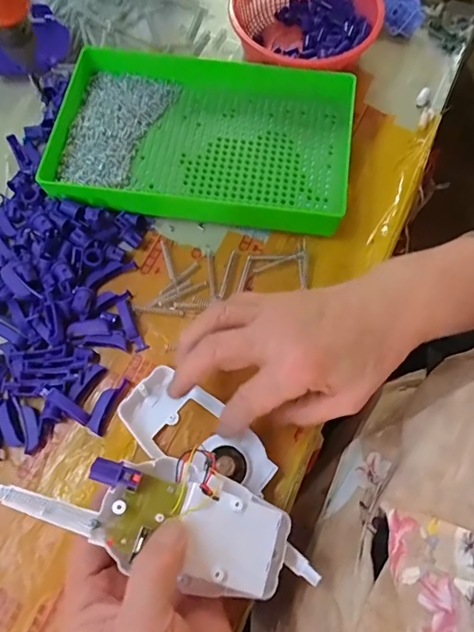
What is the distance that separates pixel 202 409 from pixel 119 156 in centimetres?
22.5

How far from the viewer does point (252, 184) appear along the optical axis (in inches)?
15.53

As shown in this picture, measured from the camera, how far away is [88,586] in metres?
0.25

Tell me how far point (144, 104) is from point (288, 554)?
1.238 ft

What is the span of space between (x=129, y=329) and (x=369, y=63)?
0.35 meters

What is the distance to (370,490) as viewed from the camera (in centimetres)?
30.9

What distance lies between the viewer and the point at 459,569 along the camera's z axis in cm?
21.0

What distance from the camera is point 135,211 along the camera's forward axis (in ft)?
1.26

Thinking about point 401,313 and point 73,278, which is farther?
point 73,278

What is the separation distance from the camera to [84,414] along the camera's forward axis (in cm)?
32.8

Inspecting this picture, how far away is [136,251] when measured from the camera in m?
0.39

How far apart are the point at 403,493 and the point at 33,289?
29.3 cm

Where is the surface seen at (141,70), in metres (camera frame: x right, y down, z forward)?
(-0.087, -0.223, 0.427)

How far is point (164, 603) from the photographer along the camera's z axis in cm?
22.2

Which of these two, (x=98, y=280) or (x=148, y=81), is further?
(x=148, y=81)

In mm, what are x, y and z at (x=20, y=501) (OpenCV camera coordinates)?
(-113, 97, 244)

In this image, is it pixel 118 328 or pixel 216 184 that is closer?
pixel 118 328

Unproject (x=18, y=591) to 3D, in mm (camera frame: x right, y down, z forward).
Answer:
(-139, 176, 298)

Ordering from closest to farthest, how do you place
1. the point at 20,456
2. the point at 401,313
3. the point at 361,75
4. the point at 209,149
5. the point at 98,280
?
1. the point at 401,313
2. the point at 20,456
3. the point at 98,280
4. the point at 209,149
5. the point at 361,75

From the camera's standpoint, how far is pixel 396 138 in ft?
1.40

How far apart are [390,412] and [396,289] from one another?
11.3cm

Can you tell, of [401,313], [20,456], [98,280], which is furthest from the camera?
[98,280]

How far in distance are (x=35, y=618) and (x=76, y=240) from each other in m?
0.26
